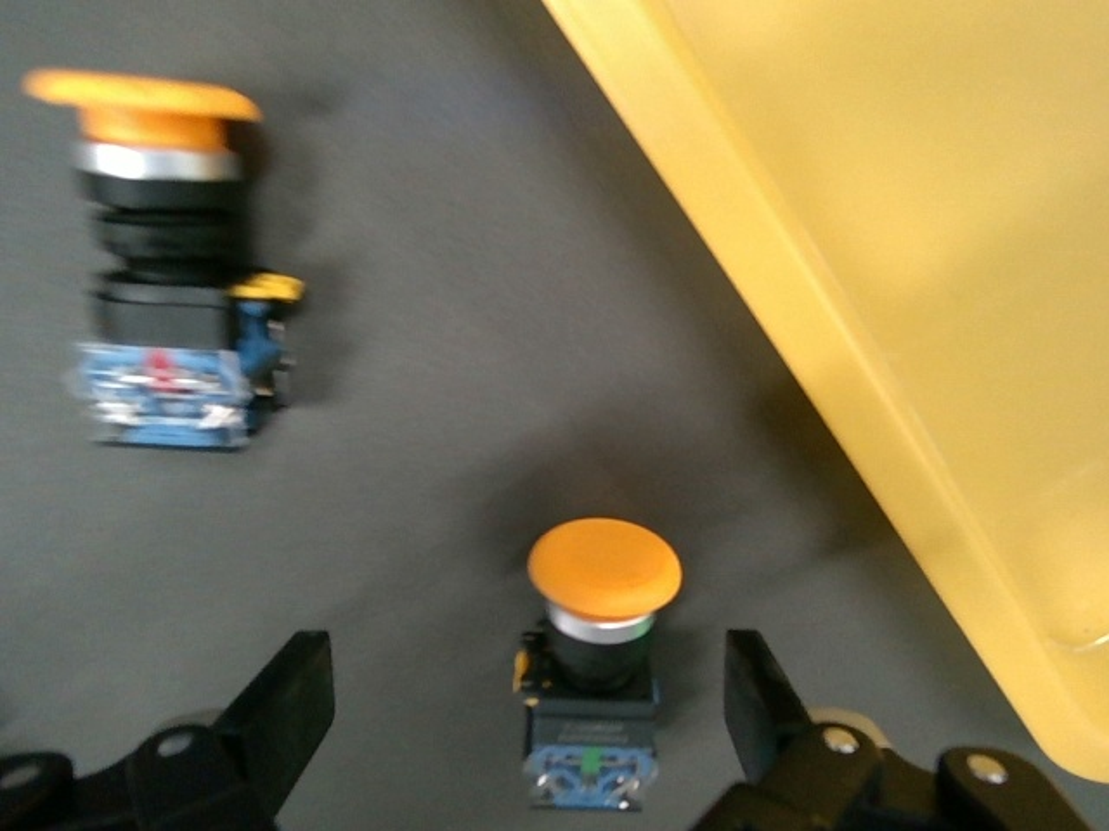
Query: If the camera pans left, does the yellow tray at (888,165) leave the frame earlier or later than whatever is at the centre right now?
A: earlier
B: later
Result: A
Query: Pushed sideways the short way to the frame's border, which border does the yellow tray at (888,165) hit, left or right?
A: left
B: right
Result: B
